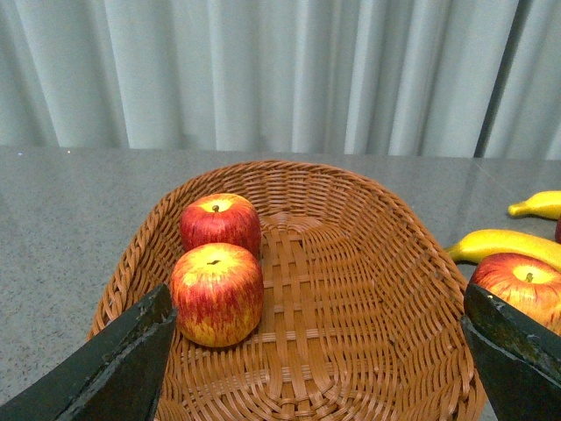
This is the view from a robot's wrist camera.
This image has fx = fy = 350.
[request] Going 50 millimetres along the direction the fingers point: short of the streaked apple @ 216,278 still?
[reply] yes
[request] Left or right of the claw is the wicker basket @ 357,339?
[reply] right
[request] Do the fingers need to come up or go down in the wrist cam's view to aim at the wicker basket?
[reply] down
[request] On which side, left or right, of the fingers is the streaked apple @ 216,278?
[reply] left
[request] What forward advance puts the fingertips level with the wicker basket in mm?
[reply] 105
